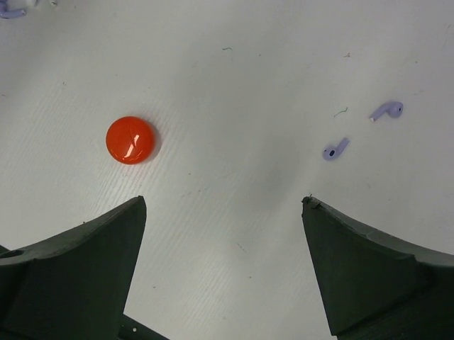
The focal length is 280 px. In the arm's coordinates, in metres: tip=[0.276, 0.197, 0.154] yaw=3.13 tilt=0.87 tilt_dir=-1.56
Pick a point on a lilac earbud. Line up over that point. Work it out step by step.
Lilac earbud: pixel (394, 108)
Spot straight below the gripper: (227, 184)
Offset right in the image ≈ 0.168 m
Offset up in the image ≈ 0.079 m
Image right, in the arm's axes = (cos(yaw), sin(yaw)) = (cos(3.13), sin(3.13)) = (-1.000, 0.012)
Image up, in the arm's axes = (-sin(yaw), cos(yaw)) = (-0.012, -1.000)
Move = offset right × image right + offset up × image up = 0.168 × (-1.000, 0.012) + 0.079 × (-0.012, -1.000) = (-0.169, -0.077) m
Target = tip + move = (0.276, 0.197) + (-0.169, -0.077) = (0.107, 0.120) m
Distance to move = √((-0.169)² + (-0.077)²) = 0.186 m
Already lined up (within 0.02 m)? 0.186 ≥ 0.02, so no
